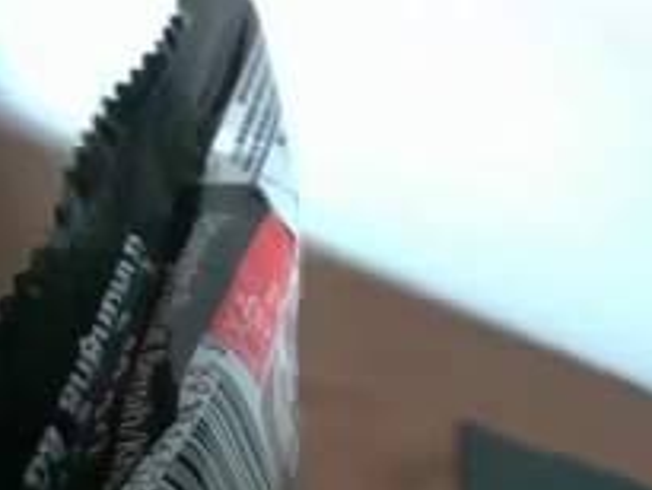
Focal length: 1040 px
How far into the scene is the spot at (634, 338), counting from the camera? In inches, please.
Roughly 24.2 inches from the viewpoint.
How far into the scene is the spot at (338, 462), counting from the camera? In inches, please.
Roughly 17.5 inches from the viewpoint.
How far into the scene is the spot at (520, 90), counting from the camera? In inches, please.
Roughly 17.8 inches from the viewpoint.
How far into the scene is the spot at (364, 437), counting from the camera? In inches, please.
Roughly 18.1 inches from the viewpoint.
How far into the scene is the spot at (360, 221), counting from the camera? In inches, please.
Roughly 20.1 inches from the viewpoint.
